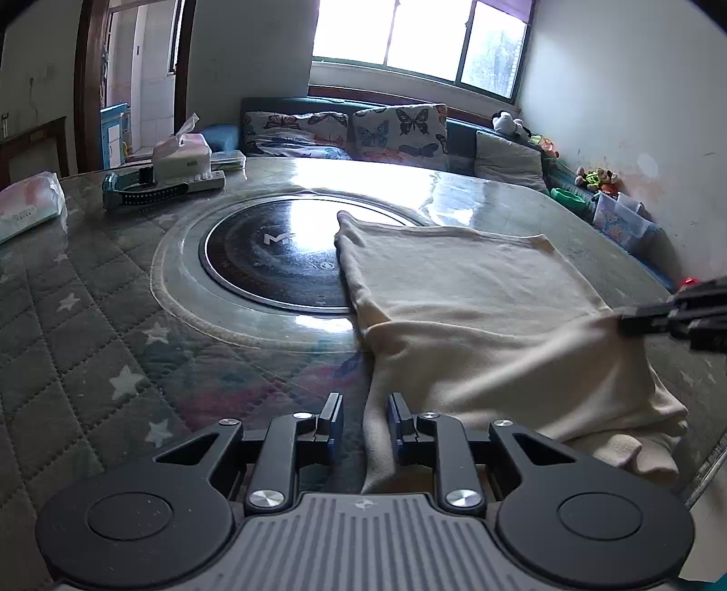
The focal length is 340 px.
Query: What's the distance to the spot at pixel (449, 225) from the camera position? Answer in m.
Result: Close to 0.385m.
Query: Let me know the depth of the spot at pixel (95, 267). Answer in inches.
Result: The depth is 9.3in.
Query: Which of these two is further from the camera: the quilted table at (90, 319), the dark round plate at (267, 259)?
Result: The dark round plate, by depth.
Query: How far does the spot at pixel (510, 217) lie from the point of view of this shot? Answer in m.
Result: Looks like 0.498m.
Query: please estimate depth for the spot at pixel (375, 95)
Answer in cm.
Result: The spot at pixel (375, 95) sits about 205.0cm away.
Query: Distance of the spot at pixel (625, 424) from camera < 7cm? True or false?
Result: False.
